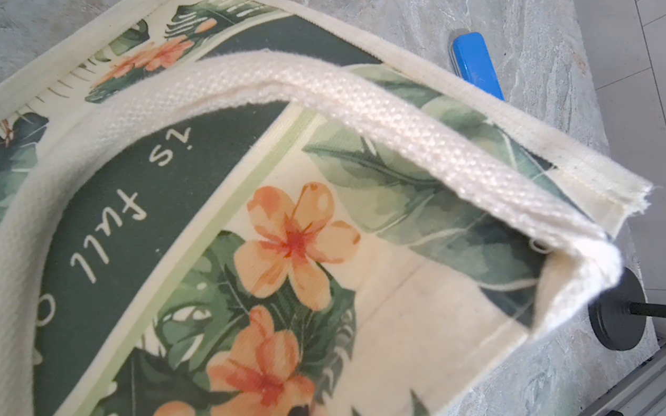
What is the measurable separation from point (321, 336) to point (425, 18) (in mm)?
426

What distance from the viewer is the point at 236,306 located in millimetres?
123

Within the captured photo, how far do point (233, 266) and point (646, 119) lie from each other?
71.5 cm

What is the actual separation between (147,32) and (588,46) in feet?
2.26

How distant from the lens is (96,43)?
26.5 centimetres

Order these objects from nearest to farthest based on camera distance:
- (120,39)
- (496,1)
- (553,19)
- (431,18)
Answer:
(120,39)
(431,18)
(496,1)
(553,19)

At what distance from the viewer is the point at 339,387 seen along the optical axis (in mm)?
98

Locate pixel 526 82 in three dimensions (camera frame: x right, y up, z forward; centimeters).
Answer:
(26.5, 16.2, 50.5)

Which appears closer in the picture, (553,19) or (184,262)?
(184,262)

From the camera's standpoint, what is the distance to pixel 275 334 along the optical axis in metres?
0.12

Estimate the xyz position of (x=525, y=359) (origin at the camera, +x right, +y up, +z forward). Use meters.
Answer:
(0.234, -0.175, 0.444)

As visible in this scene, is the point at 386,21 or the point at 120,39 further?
the point at 386,21

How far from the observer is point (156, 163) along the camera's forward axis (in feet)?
0.49

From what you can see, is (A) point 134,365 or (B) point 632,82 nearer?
(A) point 134,365

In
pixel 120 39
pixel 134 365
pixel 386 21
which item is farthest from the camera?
pixel 386 21

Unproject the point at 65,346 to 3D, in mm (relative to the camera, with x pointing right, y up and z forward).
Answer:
(-102, -49, 129)

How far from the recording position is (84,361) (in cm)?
12.5

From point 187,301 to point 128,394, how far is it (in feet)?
0.11

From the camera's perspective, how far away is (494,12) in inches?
19.32

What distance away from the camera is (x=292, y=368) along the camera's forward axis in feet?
0.35

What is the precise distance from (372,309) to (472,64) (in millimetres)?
417

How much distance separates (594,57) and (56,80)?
0.76 m

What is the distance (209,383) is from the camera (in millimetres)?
112
